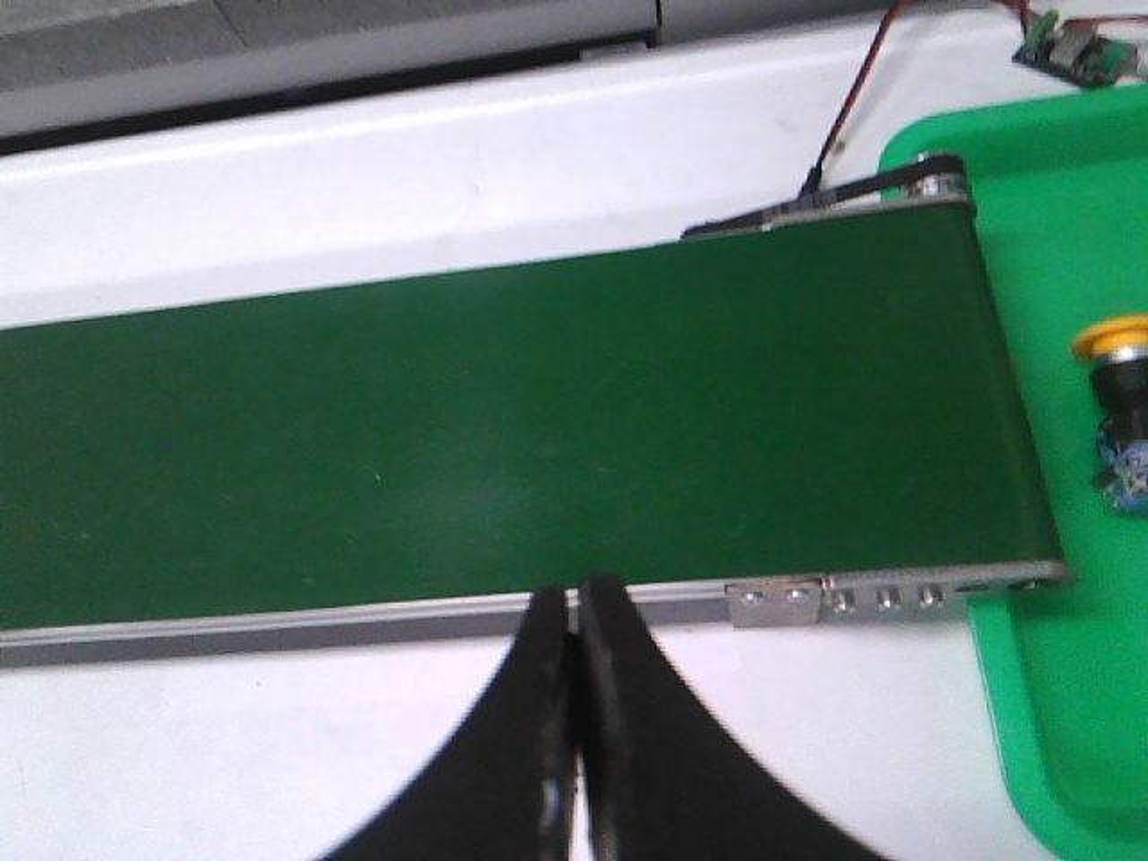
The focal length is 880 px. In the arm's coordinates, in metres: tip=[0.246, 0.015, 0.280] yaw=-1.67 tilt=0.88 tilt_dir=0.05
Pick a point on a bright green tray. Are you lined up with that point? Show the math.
Bright green tray: at (1059, 165)
Going straight down, the gripper lands at: (716, 817)
Error right in the picture: about 0.188 m
Error up in the picture: about 0.273 m
Picture right, in the arm's axes = (cos(yaw), sin(yaw)) = (cos(-1.67), sin(-1.67)) = (-0.099, -0.995)
Picture up, in the arm's axes = (-sin(yaw), cos(yaw)) = (0.995, -0.099)
Move = error right * picture right + error up * picture up = 0.188 * (-0.099, -0.995) + 0.273 * (0.995, -0.099) = (0.253, -0.214) m
New position = tip + move = (0.246, 0.015) + (0.253, -0.214) = (0.499, -0.199) m
Distance to move = sqrt(0.253^2 + (-0.214)^2) = 0.331 m
Lined up (within 0.02 m)? 0.331 >= 0.02, so no
